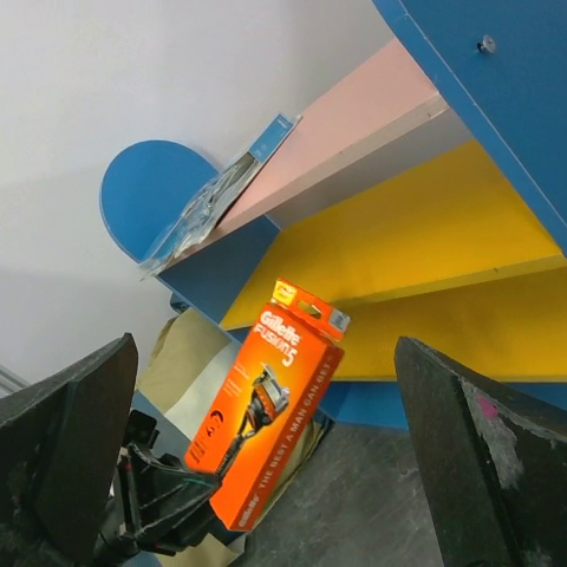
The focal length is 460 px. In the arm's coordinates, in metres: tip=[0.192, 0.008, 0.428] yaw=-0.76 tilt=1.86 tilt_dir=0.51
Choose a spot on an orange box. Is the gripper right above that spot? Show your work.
Orange box: pixel (266, 402)
Going straight down, the gripper lands at: (517, 556)
Offset right in the picture ≈ -0.130 m
Offset up in the picture ≈ 0.190 m
Picture right, in the arm's axes = (cos(yaw), sin(yaw)) = (cos(-0.76), sin(-0.76)) = (0.725, -0.689)
Picture up, in the arm's axes = (-sin(yaw), cos(yaw)) = (0.689, 0.725)
Move = offset right · picture right + offset up · picture up = -0.130 · (0.725, -0.689) + 0.190 · (0.689, 0.725) = (0.037, 0.227) m
New position = tip + move = (0.192, 0.008) + (0.037, 0.227) = (0.229, 0.235) m
Distance to move = √(0.037² + 0.227²) = 0.230 m
Lined up (within 0.02 m)? 0.230 ≥ 0.02, so no
